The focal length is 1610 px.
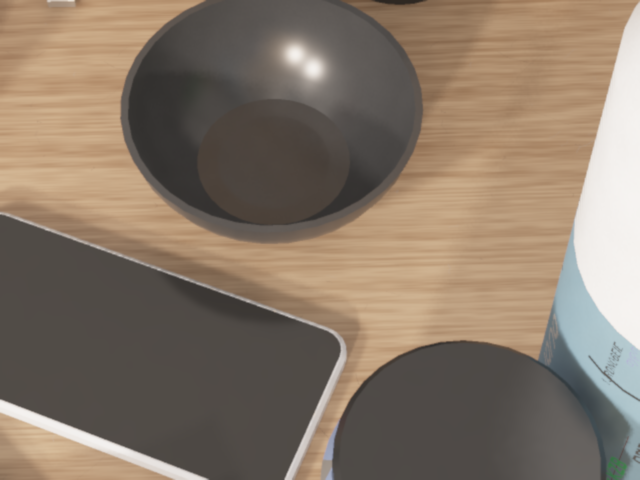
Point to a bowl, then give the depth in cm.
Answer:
(271,116), 66.7 cm

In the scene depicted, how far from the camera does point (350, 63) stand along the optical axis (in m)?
0.659

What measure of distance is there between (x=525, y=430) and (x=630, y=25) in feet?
0.412

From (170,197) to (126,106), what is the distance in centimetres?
4.6

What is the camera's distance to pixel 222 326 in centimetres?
61.1

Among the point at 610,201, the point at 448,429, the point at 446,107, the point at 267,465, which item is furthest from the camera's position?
the point at 446,107

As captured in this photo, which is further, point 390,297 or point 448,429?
point 390,297

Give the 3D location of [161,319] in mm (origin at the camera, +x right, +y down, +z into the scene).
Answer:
(-60, 30, 612)

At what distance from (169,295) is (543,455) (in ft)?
0.673

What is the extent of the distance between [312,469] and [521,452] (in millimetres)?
147

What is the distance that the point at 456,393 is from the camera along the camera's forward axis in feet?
1.531

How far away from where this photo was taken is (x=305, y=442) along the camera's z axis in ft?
1.925

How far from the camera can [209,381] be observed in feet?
1.964

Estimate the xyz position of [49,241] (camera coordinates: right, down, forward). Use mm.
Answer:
(-106, 1, 630)

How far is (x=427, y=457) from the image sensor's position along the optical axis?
17.96 inches

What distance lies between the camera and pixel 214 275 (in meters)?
0.632

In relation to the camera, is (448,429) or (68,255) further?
(68,255)

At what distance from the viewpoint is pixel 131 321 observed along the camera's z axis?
61.2 centimetres
